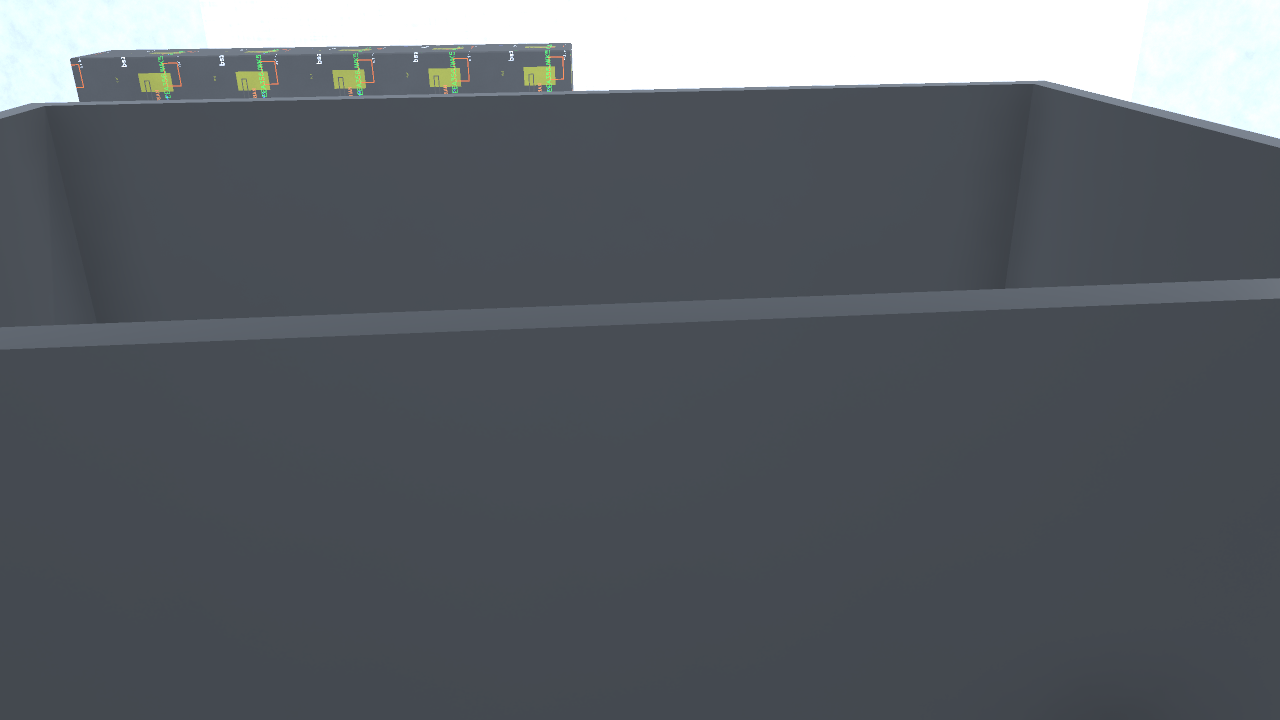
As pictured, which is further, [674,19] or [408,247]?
[674,19]

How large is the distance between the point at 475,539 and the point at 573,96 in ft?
1.282

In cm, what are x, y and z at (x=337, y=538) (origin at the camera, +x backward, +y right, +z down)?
(-22.3, -7.0, 4.1)

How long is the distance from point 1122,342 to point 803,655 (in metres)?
0.108

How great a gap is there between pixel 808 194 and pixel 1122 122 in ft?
0.582

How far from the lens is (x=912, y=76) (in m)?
0.842

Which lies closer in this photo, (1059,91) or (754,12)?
(1059,91)

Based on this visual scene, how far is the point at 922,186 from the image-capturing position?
0.603 meters

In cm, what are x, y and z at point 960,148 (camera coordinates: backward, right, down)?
(-59.6, 19.7, -13.0)

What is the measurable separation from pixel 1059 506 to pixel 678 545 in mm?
94

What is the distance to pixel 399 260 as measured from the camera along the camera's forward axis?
593mm

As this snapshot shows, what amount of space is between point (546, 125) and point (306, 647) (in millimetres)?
395

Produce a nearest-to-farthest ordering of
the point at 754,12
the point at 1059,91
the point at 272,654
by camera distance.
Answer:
the point at 272,654 < the point at 1059,91 < the point at 754,12

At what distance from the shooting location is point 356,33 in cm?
85.6

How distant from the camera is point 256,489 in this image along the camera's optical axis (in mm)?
216

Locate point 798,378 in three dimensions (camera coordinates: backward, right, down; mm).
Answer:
(-217, 35, 4)

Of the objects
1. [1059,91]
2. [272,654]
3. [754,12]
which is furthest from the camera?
[754,12]

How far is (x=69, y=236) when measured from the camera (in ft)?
1.848

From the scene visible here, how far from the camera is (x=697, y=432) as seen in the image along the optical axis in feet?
0.722

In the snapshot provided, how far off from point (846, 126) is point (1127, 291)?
38.0 cm

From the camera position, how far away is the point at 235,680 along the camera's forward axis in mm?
235

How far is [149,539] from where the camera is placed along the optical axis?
21.9cm
